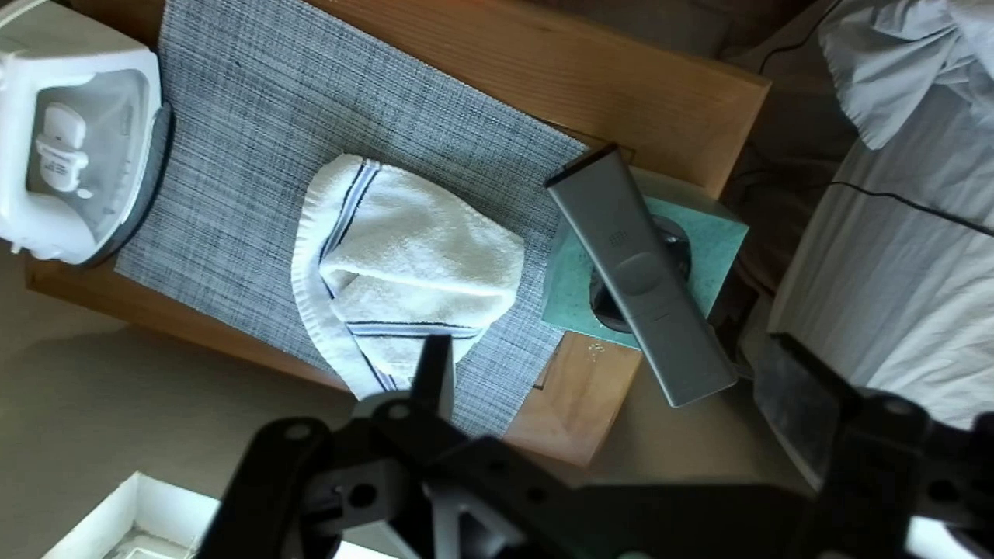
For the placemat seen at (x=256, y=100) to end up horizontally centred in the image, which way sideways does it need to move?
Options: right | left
right
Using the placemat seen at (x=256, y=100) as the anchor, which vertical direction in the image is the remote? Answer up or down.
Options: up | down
down
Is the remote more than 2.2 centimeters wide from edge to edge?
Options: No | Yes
Yes
